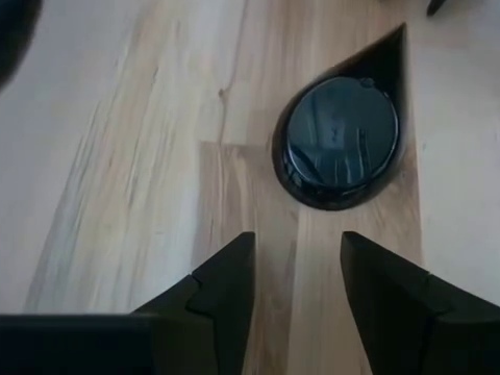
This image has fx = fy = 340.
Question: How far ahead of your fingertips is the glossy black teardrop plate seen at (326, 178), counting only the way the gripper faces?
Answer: ~20mm

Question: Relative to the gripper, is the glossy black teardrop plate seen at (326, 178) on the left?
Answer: Nope

